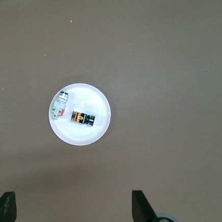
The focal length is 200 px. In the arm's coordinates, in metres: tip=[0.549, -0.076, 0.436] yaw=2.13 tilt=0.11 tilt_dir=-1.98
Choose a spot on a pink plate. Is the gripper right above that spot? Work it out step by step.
Pink plate: pixel (81, 136)
Spot straight below the gripper: (91, 139)
Error right in the image ~ -0.029 m
Error up in the image ~ 0.010 m
Image right, in the arm's axes = (cos(yaw), sin(yaw)) = (cos(2.13), sin(2.13)) = (-0.531, 0.848)
Image up, in the arm's axes = (-sin(yaw), cos(yaw)) = (-0.848, -0.531)
Move = error right * image right + error up * image up = -0.029 * (-0.531, 0.848) + 0.010 * (-0.848, -0.531) = (0.007, -0.030) m
Goal = tip + move = (0.549, -0.076) + (0.007, -0.030) = (0.556, -0.106) m
Length of the move = sqrt(0.007**2 + (-0.030)**2) = 0.031 m
Lined up (within 0.02 m)? 0.031 >= 0.02, so no
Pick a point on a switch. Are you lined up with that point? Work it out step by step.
Switch: pixel (82, 118)
Spot straight below the gripper: (91, 139)
Error right in the image ~ -0.022 m
Error up in the image ~ 0.062 m
Image right, in the arm's axes = (cos(yaw), sin(yaw)) = (cos(2.13), sin(2.13)) = (-0.531, 0.848)
Image up, in the arm's axes = (-sin(yaw), cos(yaw)) = (-0.848, -0.531)
Move = error right * image right + error up * image up = -0.022 * (-0.531, 0.848) + 0.062 * (-0.848, -0.531) = (-0.041, -0.052) m
Goal = tip + move = (0.549, -0.076) + (-0.041, -0.052) = (0.508, -0.128) m
Length of the move = sqrt((-0.041)**2 + (-0.052)**2) = 0.066 m
Lined up (within 0.02 m)? 0.066 >= 0.02, so no
